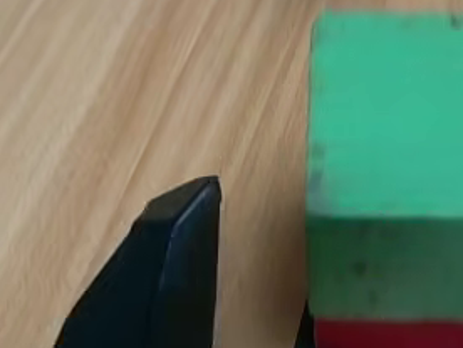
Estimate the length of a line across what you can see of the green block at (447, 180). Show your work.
Physical size ≈ 5.6 cm
Edges: (445, 317), (451, 15)
Apparent size = √((451 − 445)² + (317 − 15)²) = 302 px
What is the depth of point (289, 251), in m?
0.173
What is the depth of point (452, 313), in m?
0.126
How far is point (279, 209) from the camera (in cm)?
18.0
